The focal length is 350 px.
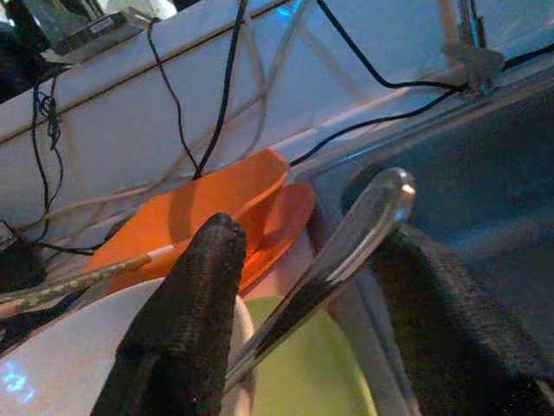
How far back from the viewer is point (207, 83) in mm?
431

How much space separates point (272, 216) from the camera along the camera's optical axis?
316mm

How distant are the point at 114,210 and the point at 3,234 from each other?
146 mm

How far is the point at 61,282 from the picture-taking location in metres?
0.201

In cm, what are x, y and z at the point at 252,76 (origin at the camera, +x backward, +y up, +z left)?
(-43.2, 16.0, 3.5)

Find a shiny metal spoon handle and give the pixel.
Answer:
[359,229]

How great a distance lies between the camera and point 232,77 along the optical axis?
1.412 ft

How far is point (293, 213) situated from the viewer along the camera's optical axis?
0.322 meters

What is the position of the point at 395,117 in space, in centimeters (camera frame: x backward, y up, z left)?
(-45.6, 11.6, -14.8)

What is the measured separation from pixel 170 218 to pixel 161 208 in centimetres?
1.7

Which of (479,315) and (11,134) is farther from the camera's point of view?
(11,134)

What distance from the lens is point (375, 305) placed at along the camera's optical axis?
7.70 inches

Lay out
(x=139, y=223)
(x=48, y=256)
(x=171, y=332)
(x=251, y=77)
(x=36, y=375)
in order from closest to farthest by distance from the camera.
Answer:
(x=171, y=332) < (x=36, y=375) < (x=139, y=223) < (x=251, y=77) < (x=48, y=256)

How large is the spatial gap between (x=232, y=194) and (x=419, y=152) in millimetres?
212

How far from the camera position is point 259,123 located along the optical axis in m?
0.460

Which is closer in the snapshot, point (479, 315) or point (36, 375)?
point (479, 315)

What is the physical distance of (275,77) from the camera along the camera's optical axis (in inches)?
17.15

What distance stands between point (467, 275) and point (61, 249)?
563 millimetres
